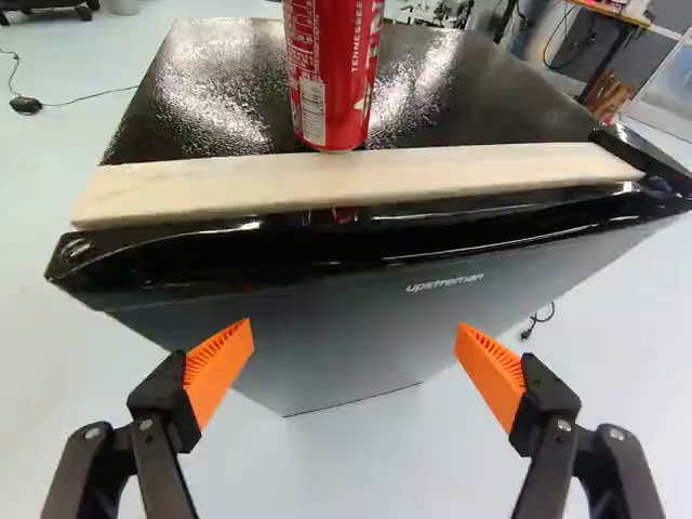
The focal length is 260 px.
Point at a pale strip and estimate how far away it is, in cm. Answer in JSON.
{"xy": [193, 186], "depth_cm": 17.2}
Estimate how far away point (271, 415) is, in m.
0.767
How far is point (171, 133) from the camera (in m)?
0.207
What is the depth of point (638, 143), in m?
0.235
